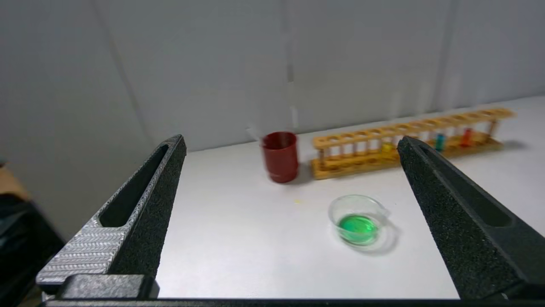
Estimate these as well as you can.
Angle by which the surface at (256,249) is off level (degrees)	0°
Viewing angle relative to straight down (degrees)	57°
